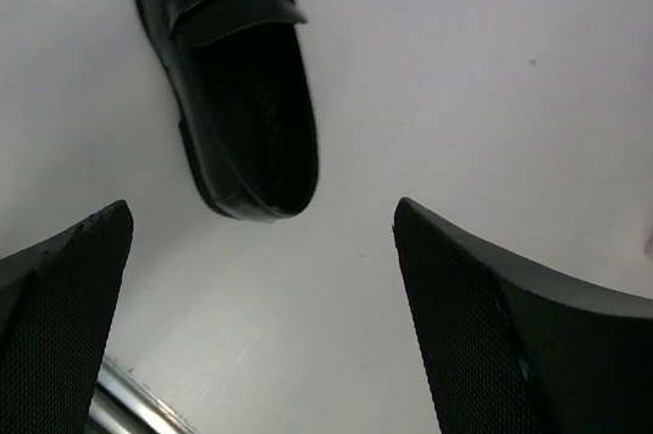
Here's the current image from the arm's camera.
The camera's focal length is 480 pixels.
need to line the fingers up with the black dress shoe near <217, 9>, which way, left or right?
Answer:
Left, I think.
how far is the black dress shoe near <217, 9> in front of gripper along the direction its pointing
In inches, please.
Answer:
About 6.7 in, forward only.
